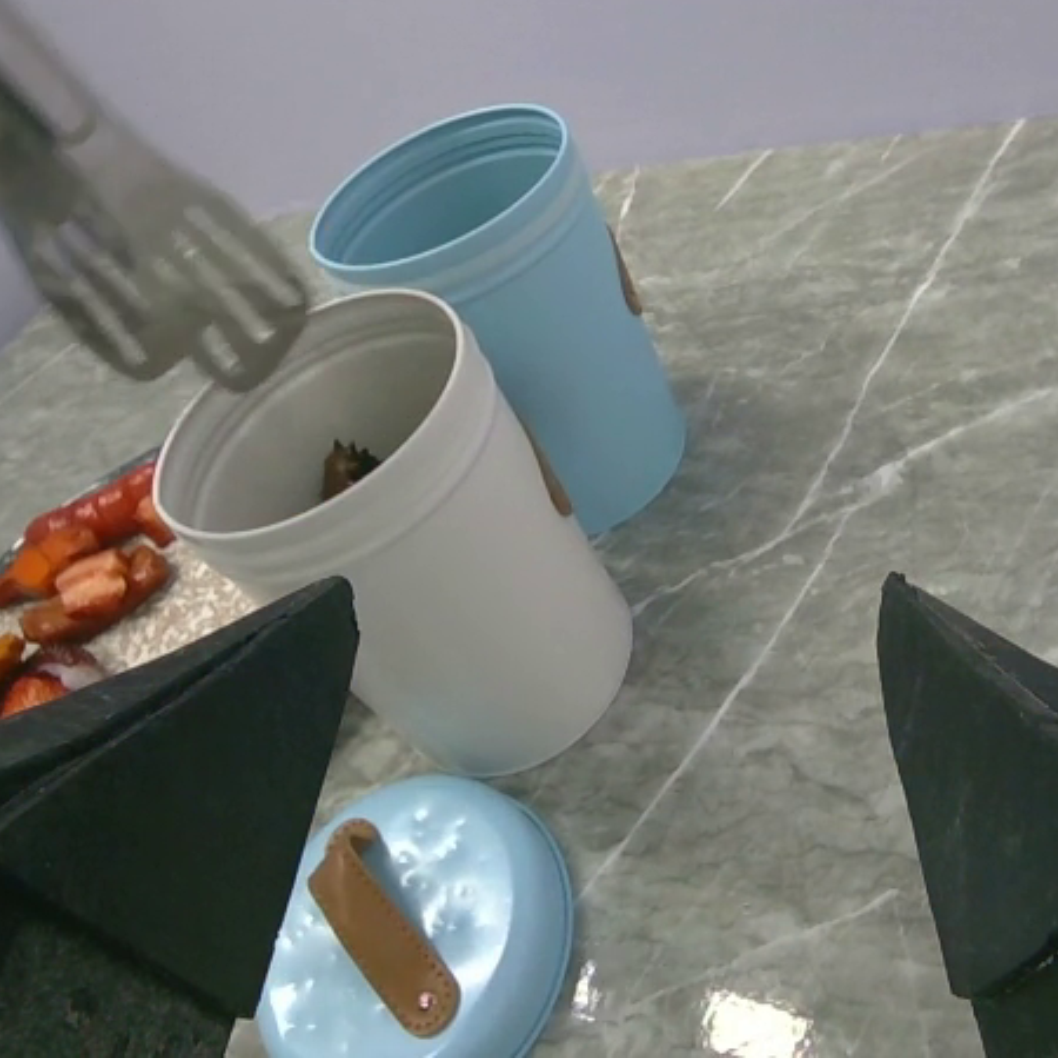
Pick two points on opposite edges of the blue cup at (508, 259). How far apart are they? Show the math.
Actual size: about 17.6 cm
Opposite edges: (396, 147), (685, 436)
Size in pixels = sqrt((685 - 396)^2 + (436 - 147)^2) = 409 px
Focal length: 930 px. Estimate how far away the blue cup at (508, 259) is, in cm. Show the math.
Distance from the camera = focal length * actual size / size in pixels = 930 * 17.6 / 409 = 40.0 cm
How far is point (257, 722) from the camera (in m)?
0.112
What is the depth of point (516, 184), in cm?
39.3
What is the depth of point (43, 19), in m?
0.697
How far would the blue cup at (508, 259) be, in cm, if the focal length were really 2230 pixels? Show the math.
Distance from the camera = focal length * actual size / size in pixels = 2230 * 17.6 / 409 = 96.0 cm
